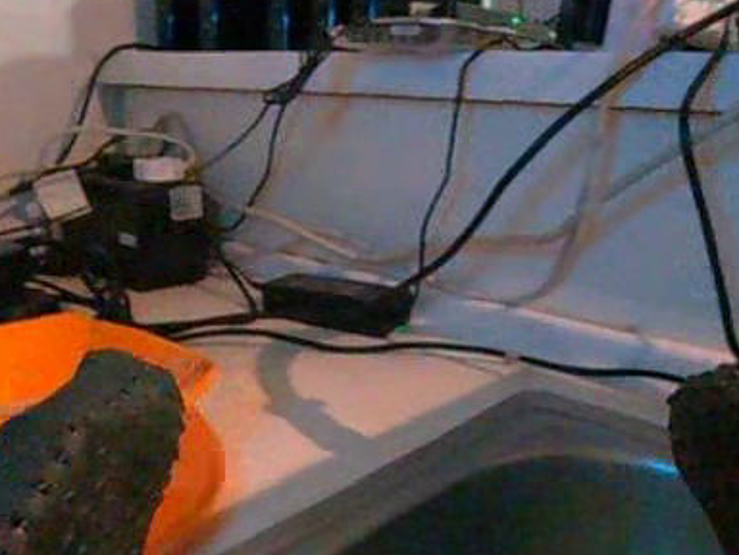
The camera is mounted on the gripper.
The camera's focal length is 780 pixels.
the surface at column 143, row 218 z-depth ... 29.7 inches.
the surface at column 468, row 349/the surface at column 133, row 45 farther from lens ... The surface at column 133, row 45.
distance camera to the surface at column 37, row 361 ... 18.6 inches.
